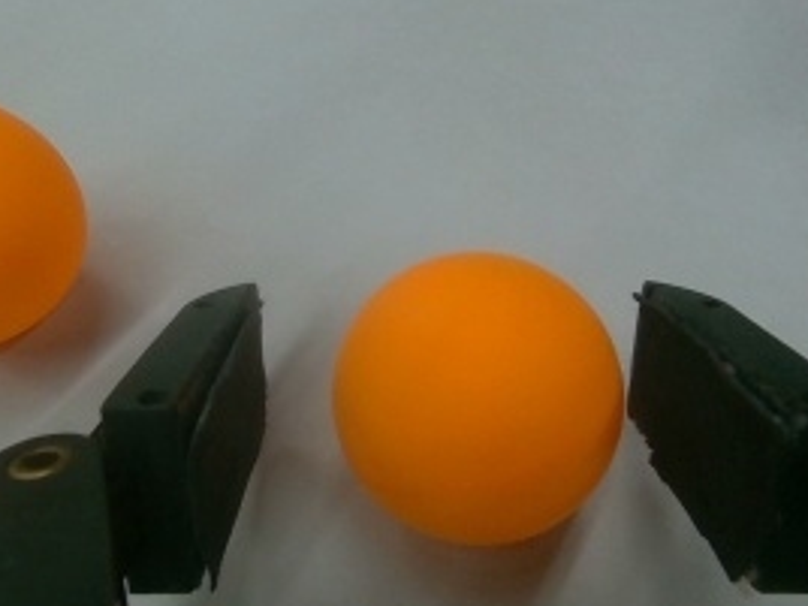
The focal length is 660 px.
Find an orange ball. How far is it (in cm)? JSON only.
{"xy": [477, 396], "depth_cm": 7.5}
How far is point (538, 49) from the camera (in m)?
0.17
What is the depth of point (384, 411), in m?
0.08
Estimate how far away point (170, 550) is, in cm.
6.6
